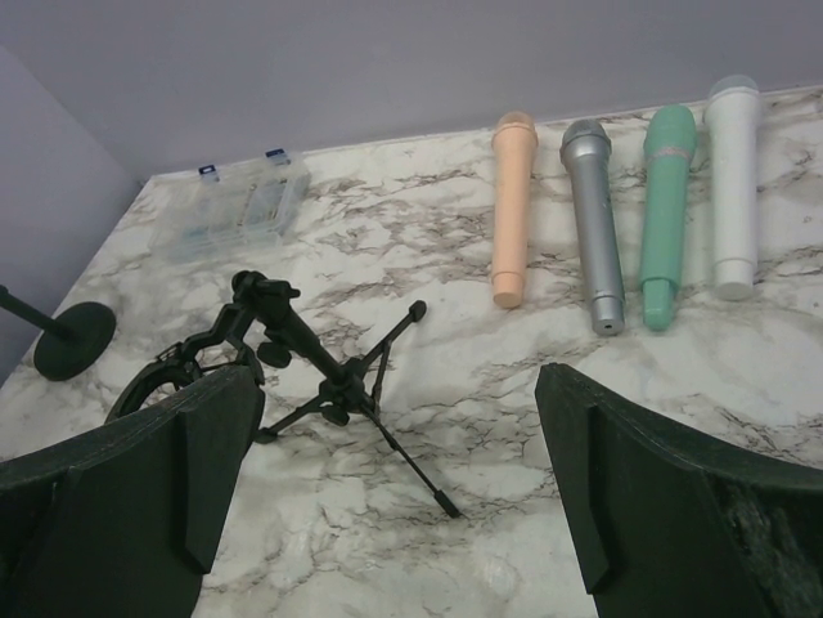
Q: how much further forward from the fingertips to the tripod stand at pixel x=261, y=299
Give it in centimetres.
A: 11.3
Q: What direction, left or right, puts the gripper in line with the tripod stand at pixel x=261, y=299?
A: left
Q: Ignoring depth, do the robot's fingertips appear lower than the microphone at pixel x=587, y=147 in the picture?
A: yes
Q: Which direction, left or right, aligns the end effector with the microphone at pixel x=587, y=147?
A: right
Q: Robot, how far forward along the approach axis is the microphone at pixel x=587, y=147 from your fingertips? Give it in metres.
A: 0.349
